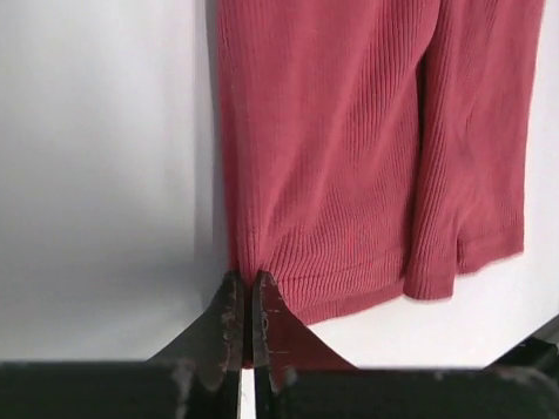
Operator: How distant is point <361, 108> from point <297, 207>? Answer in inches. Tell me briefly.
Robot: approx 1.8 inches
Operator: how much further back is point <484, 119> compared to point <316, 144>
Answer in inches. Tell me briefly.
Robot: Looks like 2.5 inches.
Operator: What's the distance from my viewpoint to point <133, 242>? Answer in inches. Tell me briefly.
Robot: Close to 5.2 inches.
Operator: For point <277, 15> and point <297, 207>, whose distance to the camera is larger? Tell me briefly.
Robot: Farther: point <297, 207>
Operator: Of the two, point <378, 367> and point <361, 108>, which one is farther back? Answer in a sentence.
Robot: It's point <378, 367>.
